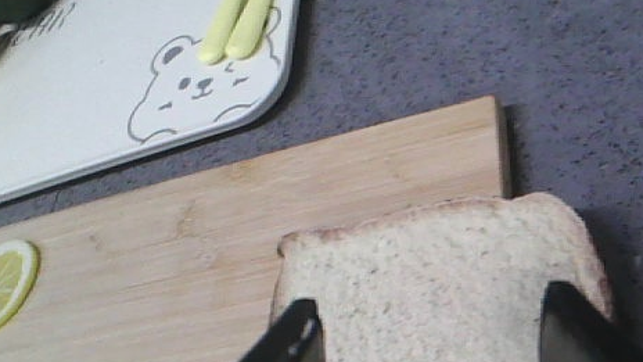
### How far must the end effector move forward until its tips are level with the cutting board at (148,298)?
Roughly 7.6 inches.

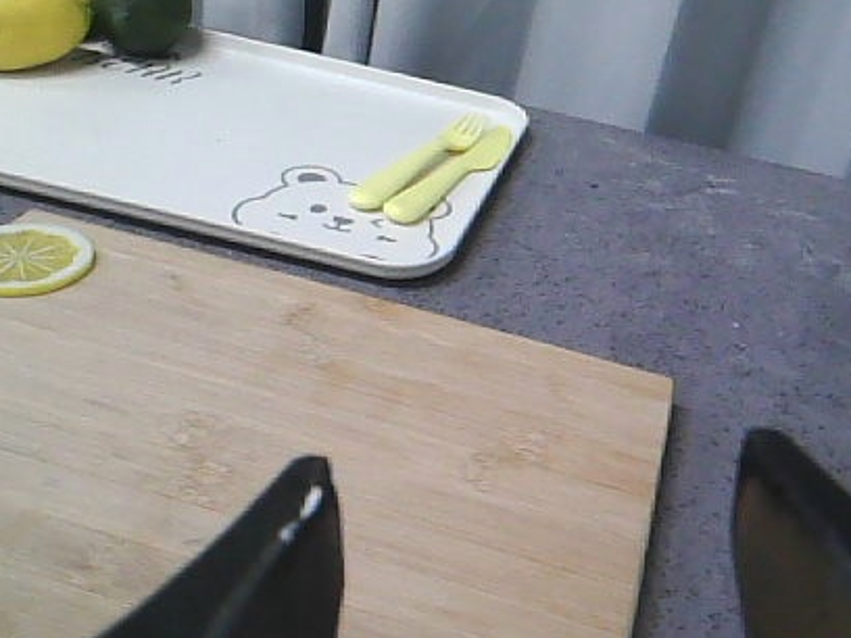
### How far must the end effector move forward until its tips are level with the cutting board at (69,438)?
Roughly 9.0 inches.

